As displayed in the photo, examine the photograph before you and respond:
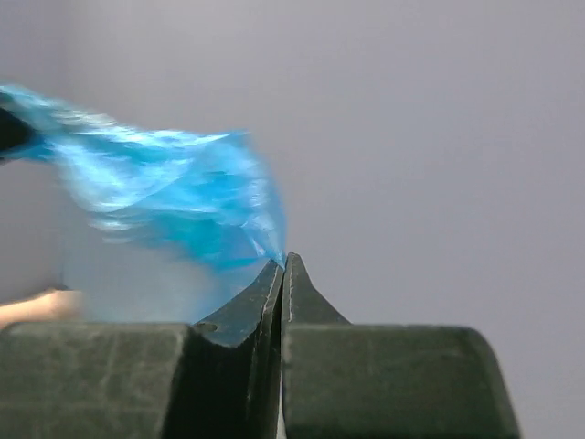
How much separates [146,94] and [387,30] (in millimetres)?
421

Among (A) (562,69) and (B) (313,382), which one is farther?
(A) (562,69)

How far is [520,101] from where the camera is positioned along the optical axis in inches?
14.59

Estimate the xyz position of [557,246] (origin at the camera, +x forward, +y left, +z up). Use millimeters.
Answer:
(402, -291, -32)

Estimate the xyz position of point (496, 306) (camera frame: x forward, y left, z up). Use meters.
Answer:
(0.454, -0.251, -0.113)

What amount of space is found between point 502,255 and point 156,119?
57.3cm

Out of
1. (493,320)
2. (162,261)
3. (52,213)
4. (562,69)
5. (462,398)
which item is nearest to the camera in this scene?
(462,398)

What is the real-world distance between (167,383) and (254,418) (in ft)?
0.145

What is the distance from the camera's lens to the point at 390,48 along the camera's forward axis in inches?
16.29

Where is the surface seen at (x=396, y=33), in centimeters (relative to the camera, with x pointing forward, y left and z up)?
(40.6, -11.0, 21.0)

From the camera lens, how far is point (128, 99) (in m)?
0.641

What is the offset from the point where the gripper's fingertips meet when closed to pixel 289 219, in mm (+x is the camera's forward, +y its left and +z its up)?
(415, 10, 16)

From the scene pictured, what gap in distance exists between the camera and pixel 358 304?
1.811ft

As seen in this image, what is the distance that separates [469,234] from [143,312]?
698 mm

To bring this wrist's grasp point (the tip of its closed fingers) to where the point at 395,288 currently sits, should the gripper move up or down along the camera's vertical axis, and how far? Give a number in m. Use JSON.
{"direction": "down", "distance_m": 0.083}

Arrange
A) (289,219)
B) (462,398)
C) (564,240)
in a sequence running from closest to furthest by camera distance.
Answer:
1. (462,398)
2. (564,240)
3. (289,219)

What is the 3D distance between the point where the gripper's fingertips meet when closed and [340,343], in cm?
11.7

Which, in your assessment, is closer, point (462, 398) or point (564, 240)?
point (462, 398)

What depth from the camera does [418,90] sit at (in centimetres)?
41.4

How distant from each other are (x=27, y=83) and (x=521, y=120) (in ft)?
2.707

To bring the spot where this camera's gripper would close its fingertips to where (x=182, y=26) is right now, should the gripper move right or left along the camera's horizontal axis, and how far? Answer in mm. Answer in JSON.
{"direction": "left", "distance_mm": 173}

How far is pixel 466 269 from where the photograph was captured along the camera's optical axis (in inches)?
18.07

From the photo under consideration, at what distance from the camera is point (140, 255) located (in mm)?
764

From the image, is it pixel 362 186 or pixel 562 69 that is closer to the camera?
pixel 562 69

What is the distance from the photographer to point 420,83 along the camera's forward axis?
1.348 feet

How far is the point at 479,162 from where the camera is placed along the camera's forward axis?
0.409 metres

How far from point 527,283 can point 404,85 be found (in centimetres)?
27.9
